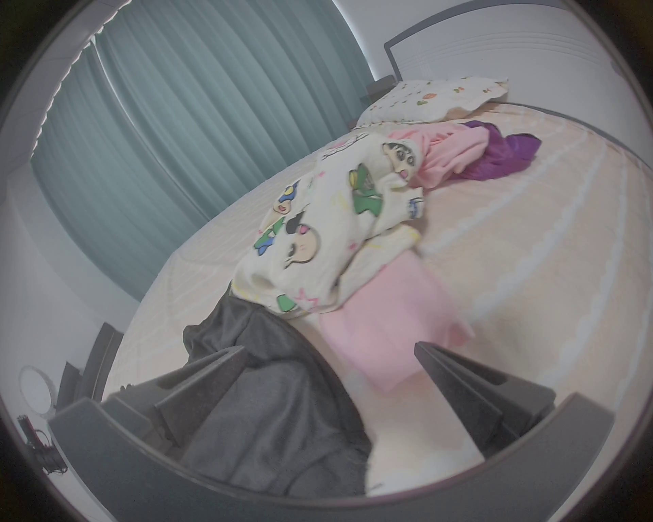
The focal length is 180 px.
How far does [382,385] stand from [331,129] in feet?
4.94

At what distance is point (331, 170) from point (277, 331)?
137 mm

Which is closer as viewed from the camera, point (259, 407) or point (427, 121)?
point (259, 407)

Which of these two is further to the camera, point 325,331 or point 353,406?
point 325,331

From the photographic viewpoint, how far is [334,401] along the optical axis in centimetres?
9.7

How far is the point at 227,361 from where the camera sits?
0.07 meters

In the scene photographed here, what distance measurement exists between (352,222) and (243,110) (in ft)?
4.62

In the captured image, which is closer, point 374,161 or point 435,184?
point 374,161

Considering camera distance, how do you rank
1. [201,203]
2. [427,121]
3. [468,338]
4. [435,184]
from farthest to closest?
[201,203]
[427,121]
[435,184]
[468,338]

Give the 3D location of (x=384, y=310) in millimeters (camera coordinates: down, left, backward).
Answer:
(32, -38, -111)

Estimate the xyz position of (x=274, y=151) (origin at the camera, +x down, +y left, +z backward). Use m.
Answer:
(-0.810, 0.382, -1.146)

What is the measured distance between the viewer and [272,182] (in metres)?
0.79

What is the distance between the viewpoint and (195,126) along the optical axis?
864 millimetres

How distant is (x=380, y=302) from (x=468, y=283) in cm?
8.2

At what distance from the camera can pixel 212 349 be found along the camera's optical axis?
0.19 m

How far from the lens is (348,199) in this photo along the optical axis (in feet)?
0.39

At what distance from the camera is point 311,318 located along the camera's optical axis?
0.17 metres

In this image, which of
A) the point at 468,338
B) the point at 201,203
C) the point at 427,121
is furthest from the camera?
the point at 201,203

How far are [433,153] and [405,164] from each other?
0.10m

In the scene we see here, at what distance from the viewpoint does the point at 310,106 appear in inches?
39.67

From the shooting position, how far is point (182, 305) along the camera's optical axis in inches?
13.56

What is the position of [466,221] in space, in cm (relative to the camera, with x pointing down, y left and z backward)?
(-4.4, -15.5, -16.0)

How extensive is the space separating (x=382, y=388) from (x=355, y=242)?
10.3 cm
